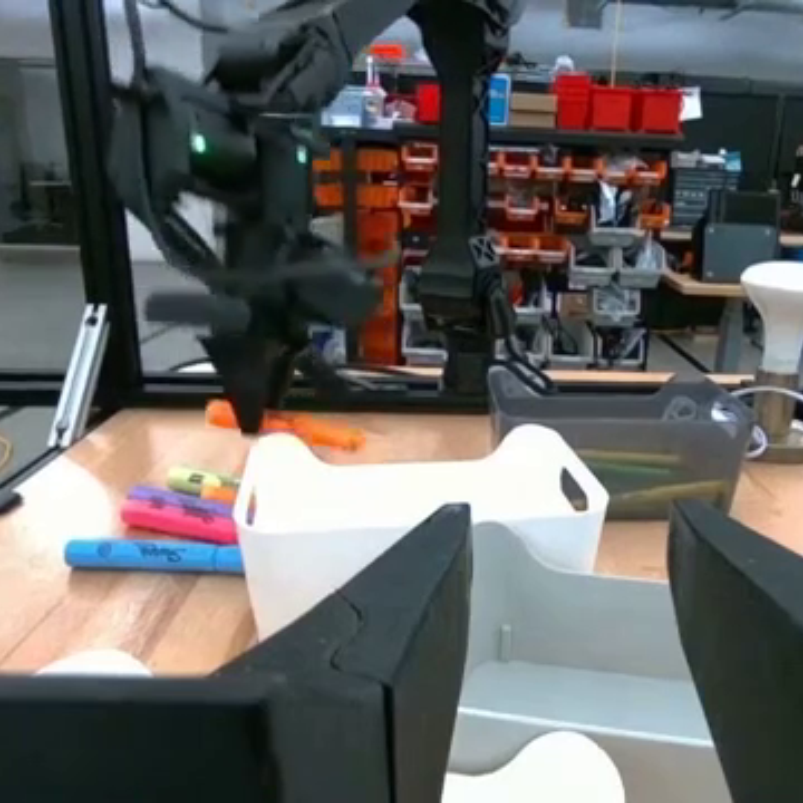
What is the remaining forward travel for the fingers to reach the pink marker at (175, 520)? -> 32.9 cm
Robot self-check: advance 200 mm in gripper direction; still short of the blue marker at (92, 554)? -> yes
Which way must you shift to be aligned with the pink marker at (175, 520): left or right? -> left
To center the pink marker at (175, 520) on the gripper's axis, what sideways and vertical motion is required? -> left: 22.7 cm, down: 18.5 cm
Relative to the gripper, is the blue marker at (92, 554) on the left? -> yes
